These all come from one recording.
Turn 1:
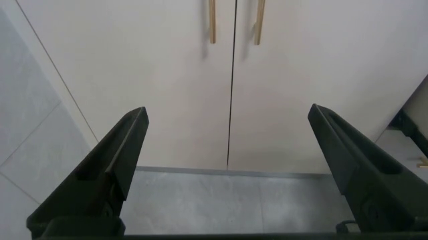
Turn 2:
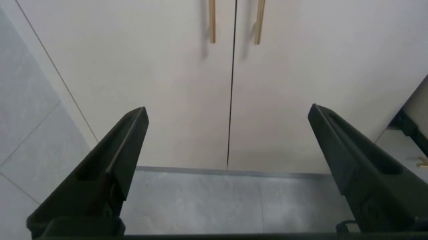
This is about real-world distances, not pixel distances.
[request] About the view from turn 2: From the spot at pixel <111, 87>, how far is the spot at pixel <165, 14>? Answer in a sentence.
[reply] I'd say 230 mm.
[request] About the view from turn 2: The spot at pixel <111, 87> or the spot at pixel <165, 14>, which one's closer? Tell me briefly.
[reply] The spot at pixel <165, 14>, I think.
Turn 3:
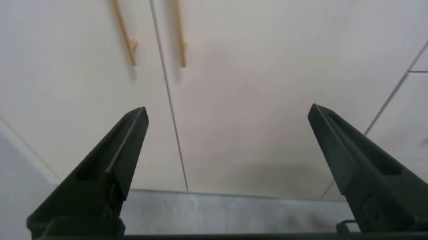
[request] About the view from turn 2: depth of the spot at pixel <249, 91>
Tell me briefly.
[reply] Looks like 512 mm.
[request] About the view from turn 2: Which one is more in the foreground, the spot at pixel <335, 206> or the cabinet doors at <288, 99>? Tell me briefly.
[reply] The cabinet doors at <288, 99>, I think.
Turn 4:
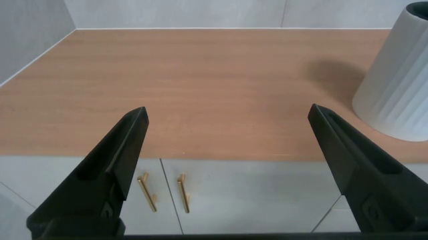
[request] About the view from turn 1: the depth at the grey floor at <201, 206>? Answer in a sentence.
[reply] I'd say 799 mm.
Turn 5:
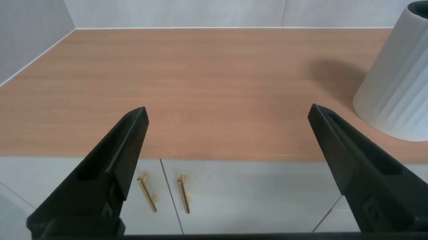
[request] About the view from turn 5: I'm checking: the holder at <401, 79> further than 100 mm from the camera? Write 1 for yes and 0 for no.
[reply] 1
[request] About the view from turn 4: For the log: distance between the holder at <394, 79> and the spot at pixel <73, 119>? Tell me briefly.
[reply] 615 mm
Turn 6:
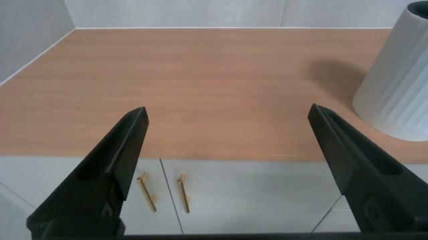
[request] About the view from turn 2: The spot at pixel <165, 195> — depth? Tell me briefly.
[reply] About 828 mm from the camera.
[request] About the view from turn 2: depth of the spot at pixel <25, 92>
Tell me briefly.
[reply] Estimated at 444 mm.
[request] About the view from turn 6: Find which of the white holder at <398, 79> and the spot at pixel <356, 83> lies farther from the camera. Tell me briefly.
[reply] The spot at pixel <356, 83>, by depth.
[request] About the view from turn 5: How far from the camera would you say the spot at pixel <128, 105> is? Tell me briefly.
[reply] Depth: 475 mm.
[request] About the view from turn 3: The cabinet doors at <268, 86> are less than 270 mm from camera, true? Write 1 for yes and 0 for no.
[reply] 0
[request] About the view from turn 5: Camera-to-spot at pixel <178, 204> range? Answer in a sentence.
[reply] It's about 552 mm away.
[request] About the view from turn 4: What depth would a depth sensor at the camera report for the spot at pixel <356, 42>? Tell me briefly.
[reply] About 736 mm from the camera.
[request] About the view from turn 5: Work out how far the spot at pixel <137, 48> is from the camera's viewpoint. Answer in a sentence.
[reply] It's roughly 697 mm from the lens.
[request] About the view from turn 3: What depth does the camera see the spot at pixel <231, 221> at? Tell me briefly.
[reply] Depth: 750 mm.
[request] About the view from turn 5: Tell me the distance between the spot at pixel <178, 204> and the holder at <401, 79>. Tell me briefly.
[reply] Around 533 mm.
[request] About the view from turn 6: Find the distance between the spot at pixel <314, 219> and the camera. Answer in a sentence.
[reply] Its depth is about 636 mm.
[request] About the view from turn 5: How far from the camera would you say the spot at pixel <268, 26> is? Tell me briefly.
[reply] Looks like 831 mm.
